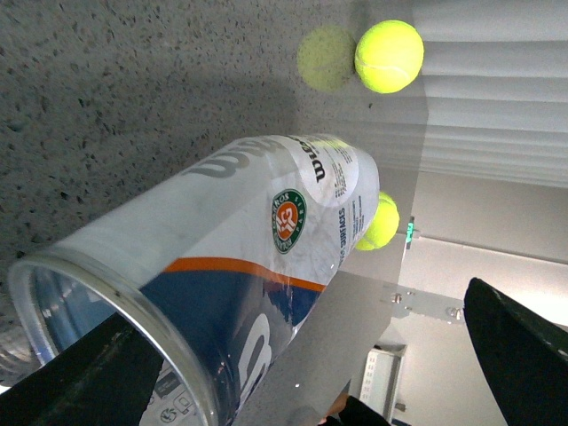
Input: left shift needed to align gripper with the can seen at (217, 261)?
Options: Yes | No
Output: Yes
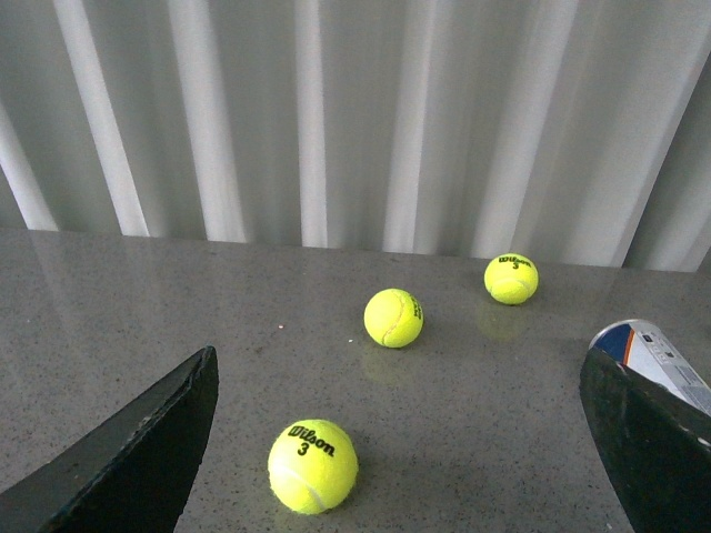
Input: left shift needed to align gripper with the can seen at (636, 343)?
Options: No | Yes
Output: No
